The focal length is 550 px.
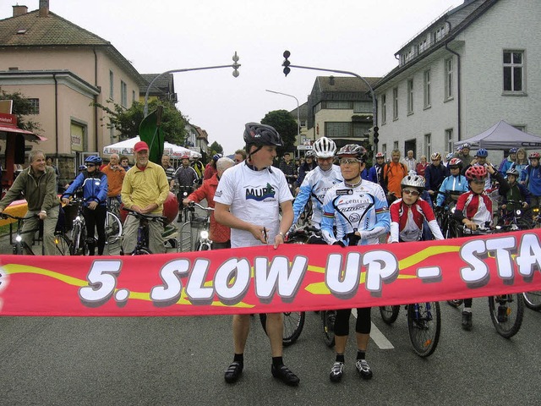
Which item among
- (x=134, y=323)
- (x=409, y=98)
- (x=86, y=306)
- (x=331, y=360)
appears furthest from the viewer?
(x=409, y=98)

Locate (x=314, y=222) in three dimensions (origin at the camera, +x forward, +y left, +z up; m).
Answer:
(7.04, -0.56, -0.25)

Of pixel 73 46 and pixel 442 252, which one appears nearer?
pixel 442 252

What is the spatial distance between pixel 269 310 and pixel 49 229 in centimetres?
532

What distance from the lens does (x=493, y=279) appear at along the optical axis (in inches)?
177

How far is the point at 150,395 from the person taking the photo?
4227 mm

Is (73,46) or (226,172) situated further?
(73,46)

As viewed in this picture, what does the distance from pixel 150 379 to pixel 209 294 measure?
97 cm

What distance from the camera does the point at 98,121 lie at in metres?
38.7

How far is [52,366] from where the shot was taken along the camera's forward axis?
193 inches

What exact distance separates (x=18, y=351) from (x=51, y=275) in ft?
5.06

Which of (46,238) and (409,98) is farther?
(409,98)

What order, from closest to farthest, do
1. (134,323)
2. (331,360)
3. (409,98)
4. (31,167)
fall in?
(331,360) → (134,323) → (31,167) → (409,98)

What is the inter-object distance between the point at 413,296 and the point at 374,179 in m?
12.3

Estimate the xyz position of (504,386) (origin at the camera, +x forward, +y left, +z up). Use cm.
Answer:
(429, -182, -143)

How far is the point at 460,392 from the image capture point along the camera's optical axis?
421 centimetres

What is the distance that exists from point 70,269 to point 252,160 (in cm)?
170

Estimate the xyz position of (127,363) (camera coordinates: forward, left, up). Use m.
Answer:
(5.00, 1.30, -1.45)

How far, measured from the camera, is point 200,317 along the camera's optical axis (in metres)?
6.80

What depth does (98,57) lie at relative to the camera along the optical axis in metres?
39.1

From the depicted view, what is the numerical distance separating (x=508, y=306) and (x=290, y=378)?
8.57 feet

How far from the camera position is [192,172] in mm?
17719

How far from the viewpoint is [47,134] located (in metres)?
32.0
